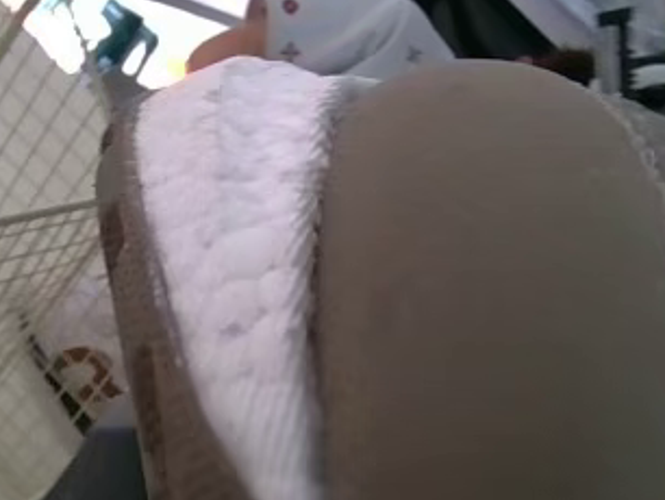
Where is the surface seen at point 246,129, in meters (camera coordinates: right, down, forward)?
(-0.008, -0.011, 0.076)

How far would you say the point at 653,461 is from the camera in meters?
0.06

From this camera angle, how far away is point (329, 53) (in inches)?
45.56

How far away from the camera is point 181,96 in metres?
0.08

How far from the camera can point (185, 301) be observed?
6.4cm

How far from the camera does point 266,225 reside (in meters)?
0.07

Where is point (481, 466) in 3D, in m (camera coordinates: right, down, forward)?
(0.011, 0.015, 0.061)

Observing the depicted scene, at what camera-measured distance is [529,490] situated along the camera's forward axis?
2.38 inches

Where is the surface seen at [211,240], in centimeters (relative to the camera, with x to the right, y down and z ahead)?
(-0.9, -0.1, 6.7)

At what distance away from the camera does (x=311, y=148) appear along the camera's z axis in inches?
2.96

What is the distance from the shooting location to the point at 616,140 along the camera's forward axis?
0.08 meters

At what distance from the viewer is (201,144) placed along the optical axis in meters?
0.07
